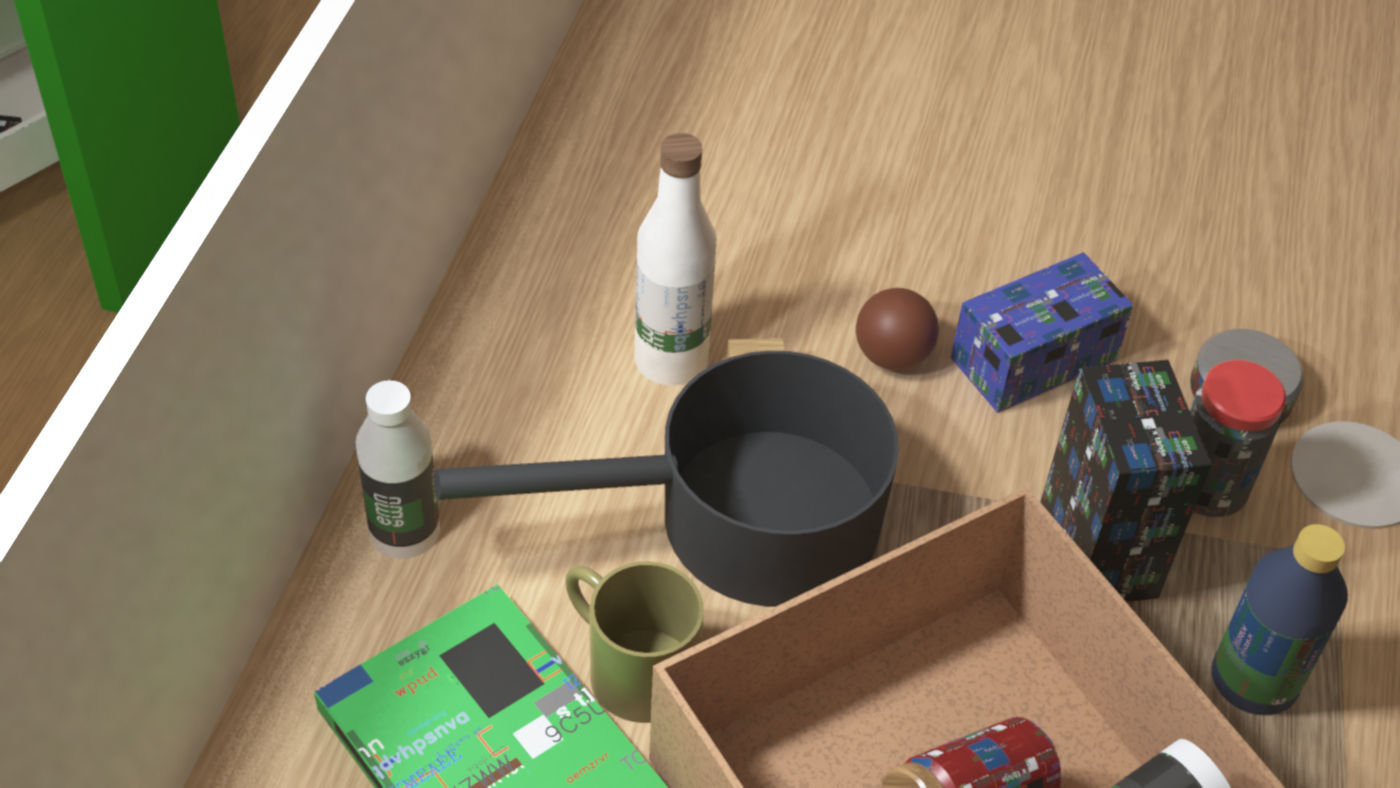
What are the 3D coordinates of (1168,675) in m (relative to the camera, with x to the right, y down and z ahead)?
(0.307, 0.184, 1.279)

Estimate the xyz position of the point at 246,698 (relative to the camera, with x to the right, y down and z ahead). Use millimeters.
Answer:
(-317, 213, 1364)

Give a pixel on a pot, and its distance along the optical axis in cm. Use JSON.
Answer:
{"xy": [751, 470], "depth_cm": 150.7}

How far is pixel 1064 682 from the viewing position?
1397mm

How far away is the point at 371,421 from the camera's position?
1353mm

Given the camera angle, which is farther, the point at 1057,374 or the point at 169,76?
the point at 169,76

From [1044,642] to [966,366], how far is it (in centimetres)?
26.1

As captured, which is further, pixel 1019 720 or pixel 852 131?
pixel 852 131

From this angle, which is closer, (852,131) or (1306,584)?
(1306,584)

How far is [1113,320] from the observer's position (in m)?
1.550

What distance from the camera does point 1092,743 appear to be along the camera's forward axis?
136.6cm

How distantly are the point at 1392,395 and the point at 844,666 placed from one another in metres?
0.536

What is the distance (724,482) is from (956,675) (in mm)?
235

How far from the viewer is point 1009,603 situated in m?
1.439

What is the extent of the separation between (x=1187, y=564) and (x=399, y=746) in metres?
0.601

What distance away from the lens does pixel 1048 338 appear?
152.2 centimetres

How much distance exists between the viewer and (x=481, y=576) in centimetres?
143.8

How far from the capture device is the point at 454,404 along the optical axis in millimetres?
1542
